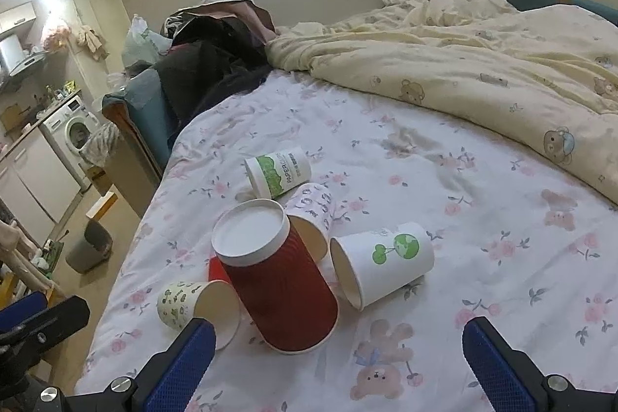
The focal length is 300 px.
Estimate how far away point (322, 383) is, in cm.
24.0
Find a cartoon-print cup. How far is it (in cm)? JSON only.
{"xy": [193, 306], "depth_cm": 24.7}
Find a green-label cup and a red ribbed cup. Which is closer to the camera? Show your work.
Green-label cup: pixel (277, 175), depth ≈ 40.1 cm
Red ribbed cup: pixel (284, 286), depth ≈ 21.8 cm
Depths: 21.8 < 40.1
Answer: red ribbed cup
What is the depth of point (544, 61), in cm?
45.5
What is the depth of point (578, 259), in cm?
24.2
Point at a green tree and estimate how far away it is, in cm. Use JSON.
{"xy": [379, 258], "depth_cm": 25.1}
